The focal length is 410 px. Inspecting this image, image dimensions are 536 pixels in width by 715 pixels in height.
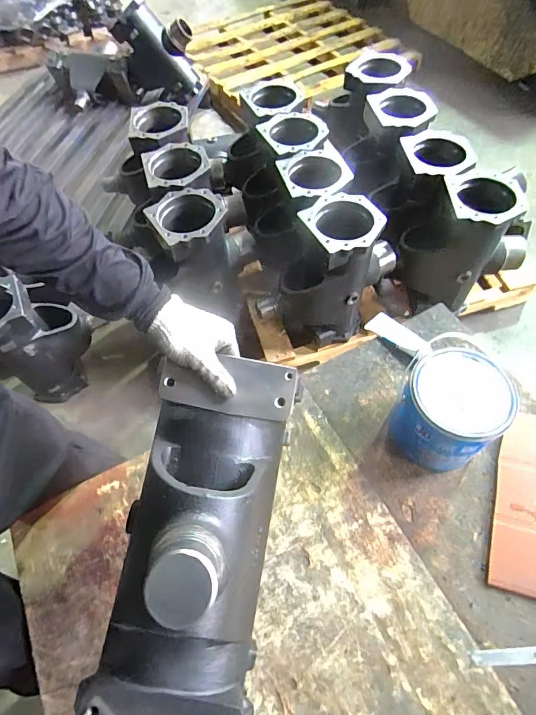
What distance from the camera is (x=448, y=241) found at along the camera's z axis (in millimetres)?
1036

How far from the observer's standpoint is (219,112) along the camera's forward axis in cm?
211.2

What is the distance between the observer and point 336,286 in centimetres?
106.1

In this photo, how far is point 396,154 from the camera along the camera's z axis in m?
1.17

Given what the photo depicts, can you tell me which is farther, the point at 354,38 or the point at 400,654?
the point at 354,38

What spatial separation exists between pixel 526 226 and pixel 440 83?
1.32 meters

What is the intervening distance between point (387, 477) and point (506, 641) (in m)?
0.27

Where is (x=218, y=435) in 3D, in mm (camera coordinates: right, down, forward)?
(-57, 89, 467)

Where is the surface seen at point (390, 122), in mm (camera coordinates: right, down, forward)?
(349, -668, 1161)

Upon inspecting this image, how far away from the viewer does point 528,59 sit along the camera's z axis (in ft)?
7.04

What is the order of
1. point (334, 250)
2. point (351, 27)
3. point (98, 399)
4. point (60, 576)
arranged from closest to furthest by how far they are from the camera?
point (60, 576)
point (334, 250)
point (98, 399)
point (351, 27)

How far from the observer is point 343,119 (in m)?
1.40

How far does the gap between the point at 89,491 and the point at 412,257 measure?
37.82 inches

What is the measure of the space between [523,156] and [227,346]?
1.99m

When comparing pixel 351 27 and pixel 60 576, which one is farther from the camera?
pixel 351 27

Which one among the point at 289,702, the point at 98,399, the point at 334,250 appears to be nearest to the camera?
the point at 289,702

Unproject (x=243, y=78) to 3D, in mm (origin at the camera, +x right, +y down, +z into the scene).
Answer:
(-132, -1511, 2210)

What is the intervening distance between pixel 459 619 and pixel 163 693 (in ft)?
1.46

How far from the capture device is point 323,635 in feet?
1.99

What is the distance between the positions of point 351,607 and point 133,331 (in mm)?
1158

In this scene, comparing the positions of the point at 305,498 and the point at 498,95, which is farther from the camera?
the point at 498,95

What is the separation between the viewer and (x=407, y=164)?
3.681ft

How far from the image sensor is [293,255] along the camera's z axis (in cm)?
110.4
